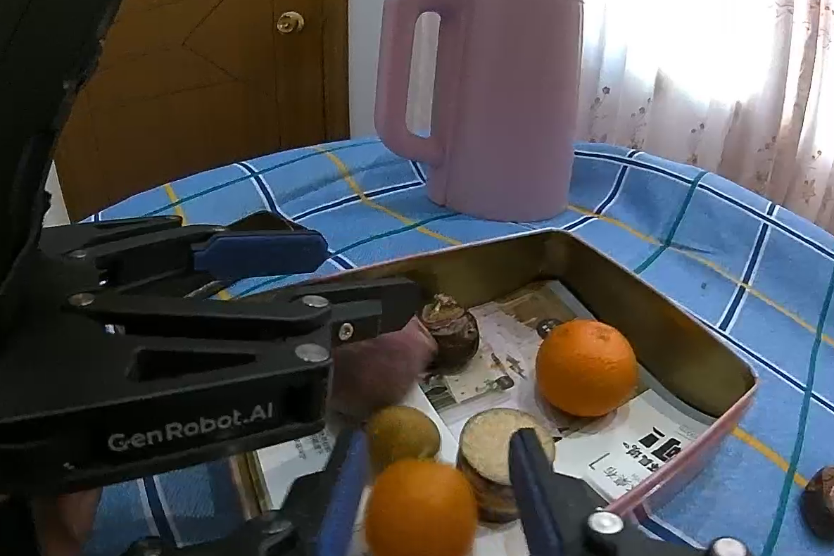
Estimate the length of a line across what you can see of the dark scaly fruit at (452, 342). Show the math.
Actual size ≈ 3.8 cm
Endpoints: (444, 294), (457, 370)
Size in pixels = √((457 - 444)² + (370 - 294)²) = 77 px
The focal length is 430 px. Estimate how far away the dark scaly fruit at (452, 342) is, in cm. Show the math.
Distance = focal length · actual size / size in pixels = 430 · 3.8 / 77 = 21.2 cm
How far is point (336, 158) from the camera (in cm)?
39.9
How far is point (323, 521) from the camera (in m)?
0.078
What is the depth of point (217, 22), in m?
0.685
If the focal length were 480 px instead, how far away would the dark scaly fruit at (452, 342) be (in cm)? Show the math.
Distance = focal length · actual size / size in pixels = 480 · 3.8 / 77 = 23.7 cm
